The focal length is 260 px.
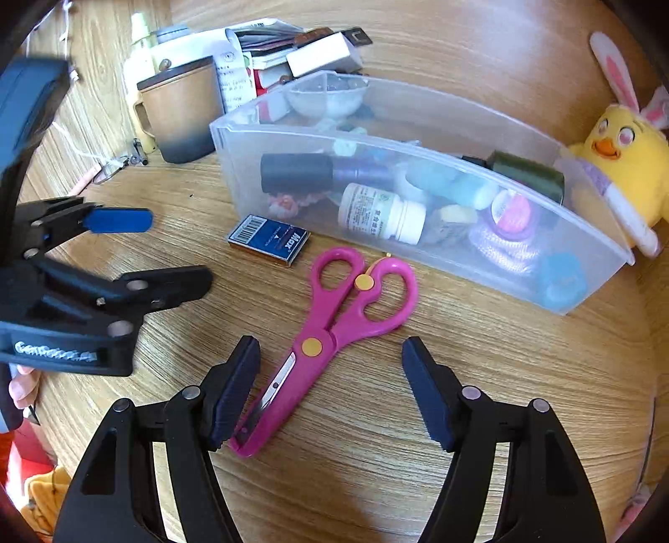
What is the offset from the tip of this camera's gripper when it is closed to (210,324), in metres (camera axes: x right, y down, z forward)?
(-0.067, -0.010, 0.002)

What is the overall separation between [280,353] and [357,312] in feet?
0.14

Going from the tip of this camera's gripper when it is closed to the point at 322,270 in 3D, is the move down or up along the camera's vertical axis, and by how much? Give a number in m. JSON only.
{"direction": "up", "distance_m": 0.040}

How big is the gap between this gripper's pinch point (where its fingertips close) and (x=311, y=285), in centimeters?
3.6

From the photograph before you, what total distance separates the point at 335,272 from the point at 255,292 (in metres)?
0.05

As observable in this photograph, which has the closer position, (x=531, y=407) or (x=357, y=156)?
(x=531, y=407)

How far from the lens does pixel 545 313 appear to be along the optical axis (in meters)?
0.13

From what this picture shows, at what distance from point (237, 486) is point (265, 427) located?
35 millimetres

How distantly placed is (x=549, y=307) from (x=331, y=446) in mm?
163

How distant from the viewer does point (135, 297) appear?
77mm

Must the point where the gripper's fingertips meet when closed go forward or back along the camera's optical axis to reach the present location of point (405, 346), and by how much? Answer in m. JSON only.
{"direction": "back", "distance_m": 0.020}

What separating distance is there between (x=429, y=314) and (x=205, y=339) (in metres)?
0.12

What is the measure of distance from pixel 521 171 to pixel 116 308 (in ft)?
0.71

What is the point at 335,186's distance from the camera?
12.9 centimetres

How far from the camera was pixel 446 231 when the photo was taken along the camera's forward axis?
12.5 cm

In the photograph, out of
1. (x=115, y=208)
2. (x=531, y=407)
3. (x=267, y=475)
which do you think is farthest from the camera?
(x=115, y=208)

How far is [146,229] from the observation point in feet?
0.52

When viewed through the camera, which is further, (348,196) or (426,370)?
(348,196)

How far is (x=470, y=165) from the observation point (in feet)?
0.30

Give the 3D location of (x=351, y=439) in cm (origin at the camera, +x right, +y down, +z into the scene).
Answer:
(1.0, 7.2, 9.8)

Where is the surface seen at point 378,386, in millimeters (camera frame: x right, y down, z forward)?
(23, 52, 113)

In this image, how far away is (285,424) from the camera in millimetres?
102

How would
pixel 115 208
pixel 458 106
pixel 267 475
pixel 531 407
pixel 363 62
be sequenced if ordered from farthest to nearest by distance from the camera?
pixel 363 62 → pixel 458 106 → pixel 115 208 → pixel 267 475 → pixel 531 407

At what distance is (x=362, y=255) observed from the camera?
0.16m

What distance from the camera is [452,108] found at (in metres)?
0.18

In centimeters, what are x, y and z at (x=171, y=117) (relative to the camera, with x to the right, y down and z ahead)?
(-16.1, -16.2, 18.9)

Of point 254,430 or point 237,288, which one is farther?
point 237,288
